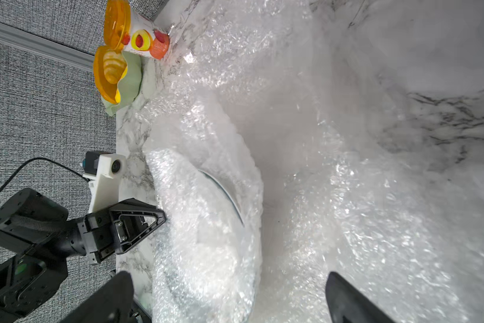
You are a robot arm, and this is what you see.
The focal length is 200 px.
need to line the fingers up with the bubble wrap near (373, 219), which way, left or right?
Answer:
right
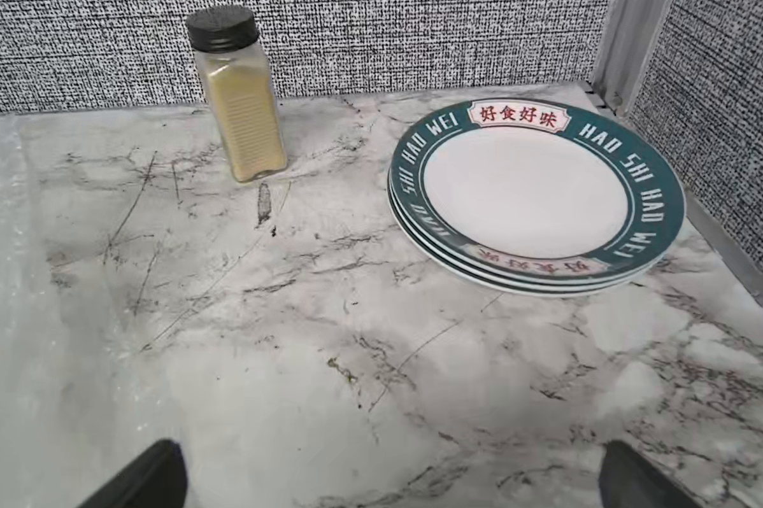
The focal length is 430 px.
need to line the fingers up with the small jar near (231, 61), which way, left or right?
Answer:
left
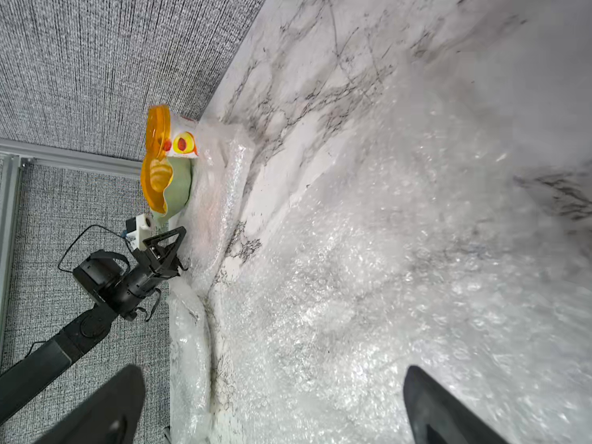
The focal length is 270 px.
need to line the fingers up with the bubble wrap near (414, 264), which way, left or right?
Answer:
right
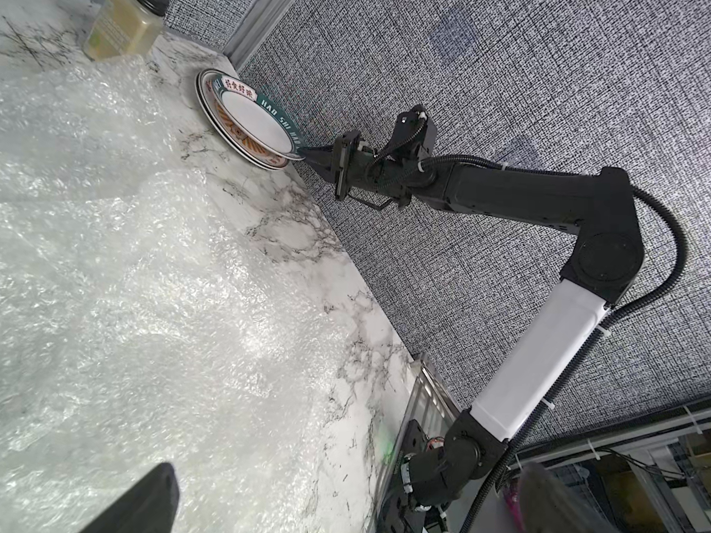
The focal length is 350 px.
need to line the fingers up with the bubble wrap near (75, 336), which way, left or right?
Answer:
left
